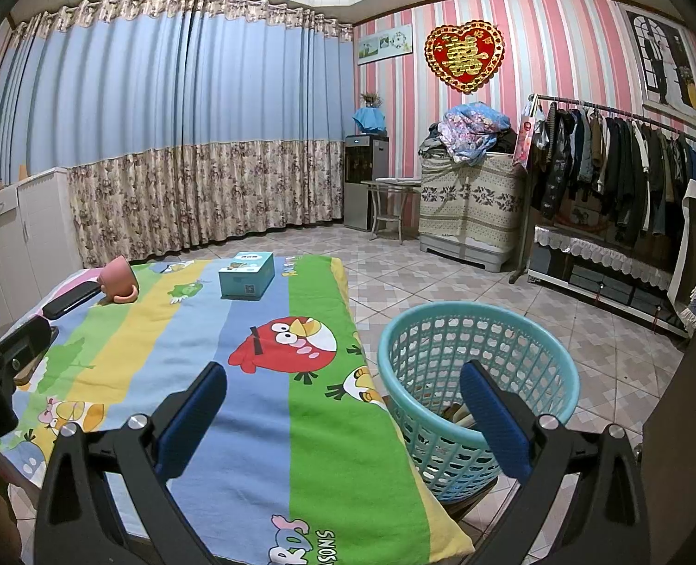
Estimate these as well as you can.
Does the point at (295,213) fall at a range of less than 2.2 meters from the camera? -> No
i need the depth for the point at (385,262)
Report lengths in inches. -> 83.2 inches or so.
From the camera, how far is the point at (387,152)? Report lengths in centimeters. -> It's about 285.2 centimeters away.
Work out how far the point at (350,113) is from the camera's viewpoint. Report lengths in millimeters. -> 2977 millimeters, roughly.
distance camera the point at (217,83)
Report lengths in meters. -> Roughly 1.926 meters from the viewpoint.
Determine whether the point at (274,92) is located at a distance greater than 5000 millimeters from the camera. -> No
